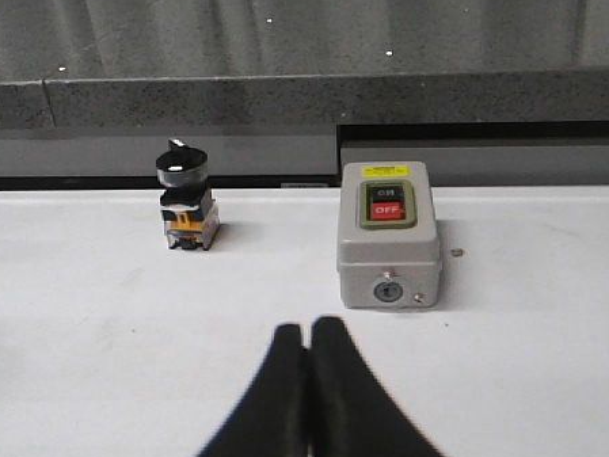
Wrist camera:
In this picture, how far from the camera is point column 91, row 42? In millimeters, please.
595
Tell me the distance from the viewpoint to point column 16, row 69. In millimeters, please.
534
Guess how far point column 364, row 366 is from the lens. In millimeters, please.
95
